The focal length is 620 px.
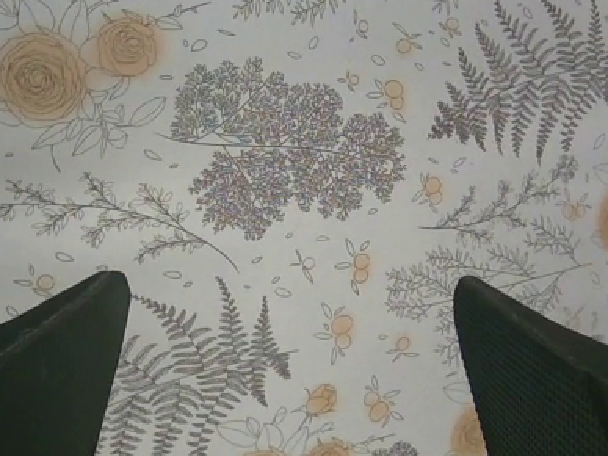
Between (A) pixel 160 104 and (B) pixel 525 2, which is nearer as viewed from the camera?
(A) pixel 160 104

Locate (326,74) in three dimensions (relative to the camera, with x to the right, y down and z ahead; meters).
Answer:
(0.012, -0.080, 0.318)

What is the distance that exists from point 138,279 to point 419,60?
0.190 metres

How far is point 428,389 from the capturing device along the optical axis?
1.226ft

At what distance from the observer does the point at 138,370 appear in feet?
0.996

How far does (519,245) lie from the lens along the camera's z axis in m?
0.384

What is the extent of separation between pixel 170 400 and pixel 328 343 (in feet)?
0.295

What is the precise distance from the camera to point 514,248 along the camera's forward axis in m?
0.383

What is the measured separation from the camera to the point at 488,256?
0.376 m

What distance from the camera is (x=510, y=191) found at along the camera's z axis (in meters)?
0.375

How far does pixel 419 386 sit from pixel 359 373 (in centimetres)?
4.3

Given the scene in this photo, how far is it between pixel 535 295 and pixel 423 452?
0.397ft

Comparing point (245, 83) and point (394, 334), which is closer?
point (245, 83)

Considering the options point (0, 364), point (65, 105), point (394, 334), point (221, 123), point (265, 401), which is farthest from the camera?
point (394, 334)

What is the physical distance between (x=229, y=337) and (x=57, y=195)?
4.39 inches

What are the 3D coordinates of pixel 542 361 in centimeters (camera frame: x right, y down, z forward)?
(3.8, 2.1, 9.8)

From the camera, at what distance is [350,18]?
0.318 meters

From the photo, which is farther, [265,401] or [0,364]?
[265,401]

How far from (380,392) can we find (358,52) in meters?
0.193

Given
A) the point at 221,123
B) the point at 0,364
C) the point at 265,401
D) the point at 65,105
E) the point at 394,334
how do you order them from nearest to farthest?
the point at 0,364 < the point at 65,105 < the point at 221,123 < the point at 265,401 < the point at 394,334

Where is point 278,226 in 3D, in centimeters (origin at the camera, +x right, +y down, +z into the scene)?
(-1.4, -0.1, 32.0)

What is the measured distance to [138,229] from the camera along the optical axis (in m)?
0.293

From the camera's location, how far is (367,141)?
1.093ft
